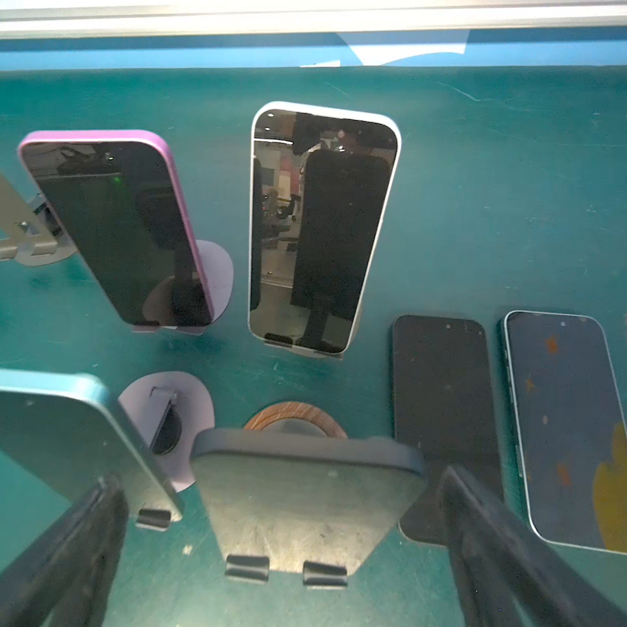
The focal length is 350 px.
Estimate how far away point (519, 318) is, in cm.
28.0
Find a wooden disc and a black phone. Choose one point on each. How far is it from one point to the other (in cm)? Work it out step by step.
Wooden disc: pixel (295, 410), depth ≈ 26.4 cm
Black phone: pixel (442, 388), depth ≈ 26.4 cm
Difference across the image ≈ 11.1 cm
Depth difference = 26.4 - 26.4 = 0.0 cm
Straight-line distance = sqrt(difference across the image^2 + depth difference^2) = sqrt(11.1^2 + 0.0^2) = 11.1 cm
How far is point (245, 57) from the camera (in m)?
0.42
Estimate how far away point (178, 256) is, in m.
0.21
